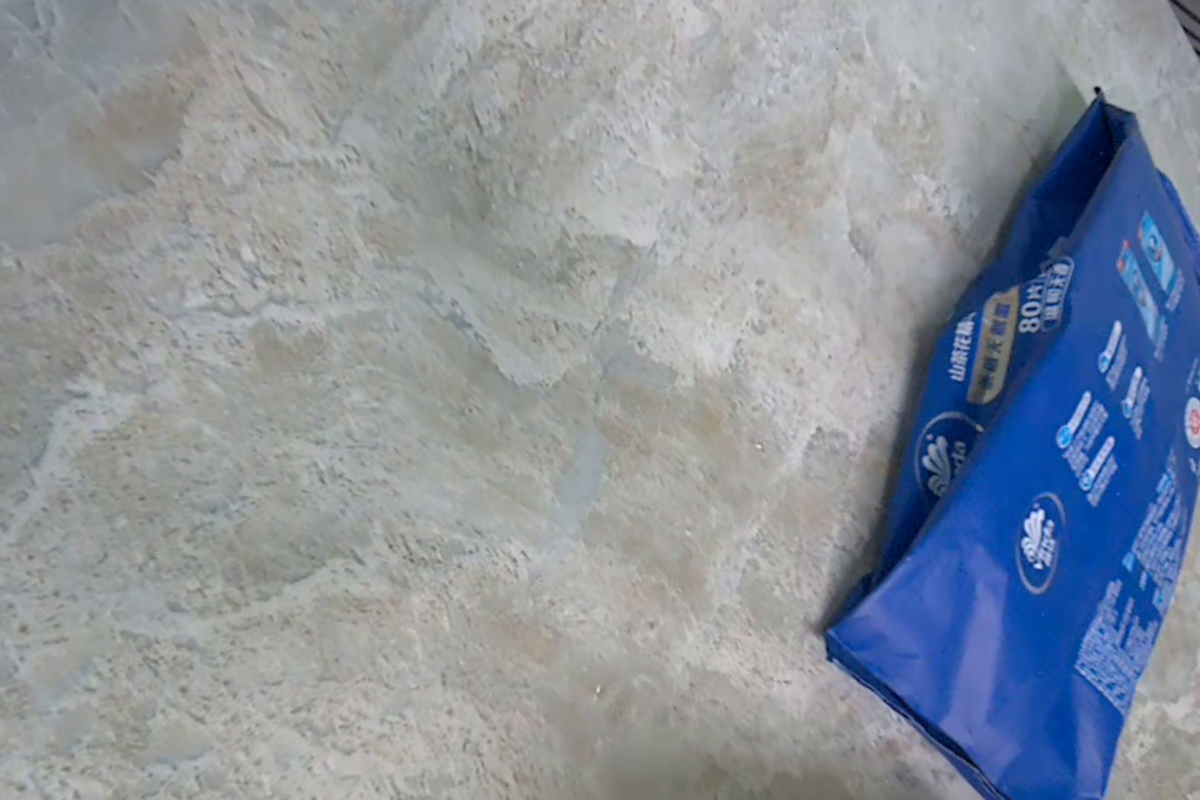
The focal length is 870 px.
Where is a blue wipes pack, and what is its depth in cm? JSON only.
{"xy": [997, 626], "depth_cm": 24.5}
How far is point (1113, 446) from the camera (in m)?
0.263
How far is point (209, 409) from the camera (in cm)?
17.0
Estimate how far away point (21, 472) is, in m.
0.153
